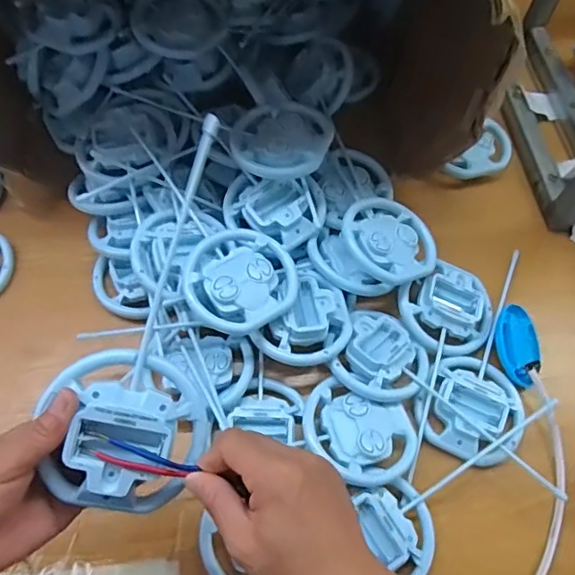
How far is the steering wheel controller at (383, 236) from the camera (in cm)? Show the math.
Edge pixels: (343, 240), (434, 241)
Actual size ≈ 9.1 cm
Size in pixels = √((434 − 343)² + (241 − 240)²) = 91 px
Focal length ≈ 540 px
Depth = focal length × actual size / size in pixels = 540 × 9.1 / 91 = 54.0 cm
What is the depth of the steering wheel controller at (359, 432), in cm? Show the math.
Edge pixels: (302, 416), (413, 459)
Actual size ≈ 10.6 cm
Size in pixels = √((413 − 302)² + (459 − 416)²) = 119 px
Depth = focal length × actual size / size in pixels = 540 × 10.6 / 119 = 48.1 cm
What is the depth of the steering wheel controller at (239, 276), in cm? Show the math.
Edge pixels: (180, 282), (299, 282)
Actual size ≈ 11.0 cm
Size in pixels = 299 − 180 = 119 px
Depth = focal length × actual size / size in pixels = 540 × 11.0 / 119 = 49.9 cm
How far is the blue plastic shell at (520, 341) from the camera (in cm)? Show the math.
Edge pixels: (505, 306), (530, 386)
Actual size ≈ 8.2 cm
Size in pixels = √((530 − 505)² + (386 − 306)²) = 84 px
Depth = focal length × actual size / size in pixels = 540 × 8.2 / 84 = 52.7 cm
